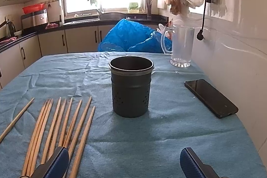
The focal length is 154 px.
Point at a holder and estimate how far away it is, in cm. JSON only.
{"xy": [131, 88], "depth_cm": 26.2}
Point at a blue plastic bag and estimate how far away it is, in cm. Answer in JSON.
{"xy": [129, 35], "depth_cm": 85.1}
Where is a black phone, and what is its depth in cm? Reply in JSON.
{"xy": [211, 97], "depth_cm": 34.4}
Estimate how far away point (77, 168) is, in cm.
20.0
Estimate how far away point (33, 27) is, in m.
1.35
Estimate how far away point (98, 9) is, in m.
1.62
